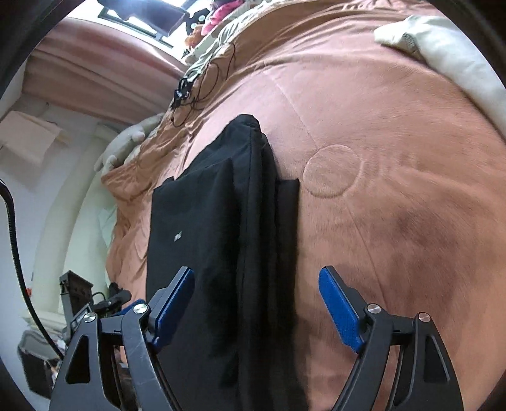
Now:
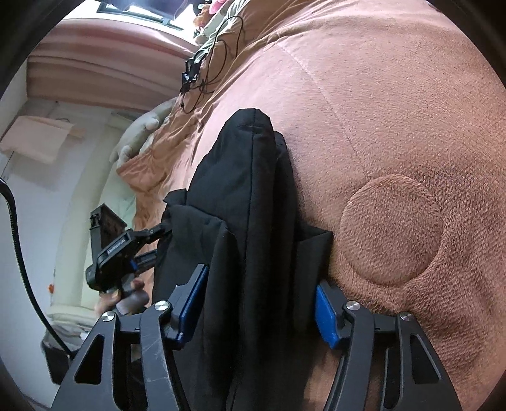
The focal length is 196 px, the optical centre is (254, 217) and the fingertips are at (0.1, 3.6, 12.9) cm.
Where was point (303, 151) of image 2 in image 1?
[280, 143]
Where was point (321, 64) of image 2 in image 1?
[295, 89]
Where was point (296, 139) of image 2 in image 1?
[275, 138]
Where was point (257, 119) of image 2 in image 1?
[253, 121]
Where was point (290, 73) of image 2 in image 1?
[273, 95]
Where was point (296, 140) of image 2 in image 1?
[275, 138]
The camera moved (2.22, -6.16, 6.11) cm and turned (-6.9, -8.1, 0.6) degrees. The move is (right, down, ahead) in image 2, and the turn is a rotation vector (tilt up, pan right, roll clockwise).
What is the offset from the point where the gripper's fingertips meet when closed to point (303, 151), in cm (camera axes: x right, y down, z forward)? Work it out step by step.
Same point in image 1: (280, 143)
Lens distortion: too large to triangulate
Estimated depth ≈ 12.9 cm
Right of the camera ≈ 3.4 cm
Down from the camera ≈ -4.7 cm
Offset = (right, down, depth) - fingertips = (3.4, -4.7, 12.9) - (0.1, 3.6, 12.9) = (3.3, -8.3, 0.0) cm
Between the fingers? no
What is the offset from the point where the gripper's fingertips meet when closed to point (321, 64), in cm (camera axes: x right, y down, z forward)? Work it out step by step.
Same point in image 1: (295, 89)
Lens distortion: too large to triangulate
Estimated depth ≈ 12.9 cm
Right of the camera ≈ 6.0 cm
Down from the camera ≈ -14.0 cm
Offset = (right, down, depth) - fingertips = (6.0, -14.0, 12.9) - (0.1, 3.6, 12.9) = (5.9, -17.6, 0.0) cm
Between the fingers? no
